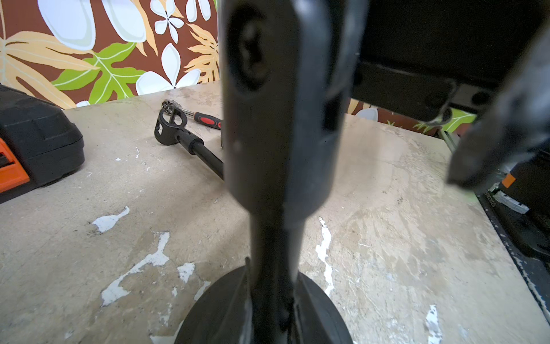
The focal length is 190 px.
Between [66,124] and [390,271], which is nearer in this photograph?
[390,271]

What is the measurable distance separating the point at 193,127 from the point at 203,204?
0.662 ft

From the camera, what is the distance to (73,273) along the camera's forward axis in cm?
14.8

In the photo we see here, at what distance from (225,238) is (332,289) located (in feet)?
0.340

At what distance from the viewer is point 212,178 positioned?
0.257 meters

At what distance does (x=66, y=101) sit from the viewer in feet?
1.316

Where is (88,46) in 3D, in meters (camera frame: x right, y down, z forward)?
(-0.389, -0.242, 0.403)

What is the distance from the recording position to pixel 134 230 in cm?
18.2

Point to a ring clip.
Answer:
[169,128]

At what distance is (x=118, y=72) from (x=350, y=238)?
23.56 inches

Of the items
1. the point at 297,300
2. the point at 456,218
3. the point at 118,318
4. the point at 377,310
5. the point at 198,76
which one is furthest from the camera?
the point at 198,76

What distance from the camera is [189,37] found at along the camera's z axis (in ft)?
1.963

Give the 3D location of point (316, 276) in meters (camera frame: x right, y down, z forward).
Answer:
(0.038, 0.088, 0.169)

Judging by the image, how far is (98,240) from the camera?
0.561 feet

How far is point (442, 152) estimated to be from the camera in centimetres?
41.9

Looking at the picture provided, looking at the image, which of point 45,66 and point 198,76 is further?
point 198,76

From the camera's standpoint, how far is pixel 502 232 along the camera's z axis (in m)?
0.239

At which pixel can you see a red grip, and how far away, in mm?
[205, 119], 372 mm

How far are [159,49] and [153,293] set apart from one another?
59.8 centimetres
